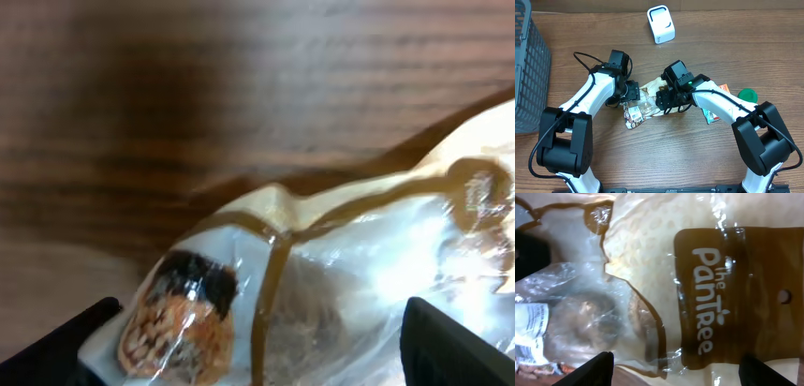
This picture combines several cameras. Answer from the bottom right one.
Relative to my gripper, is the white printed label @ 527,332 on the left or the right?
Pretty sure it's left.
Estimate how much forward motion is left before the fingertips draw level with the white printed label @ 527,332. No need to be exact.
The white printed label @ 527,332: 0.03 meters.
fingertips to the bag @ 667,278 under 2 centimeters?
No
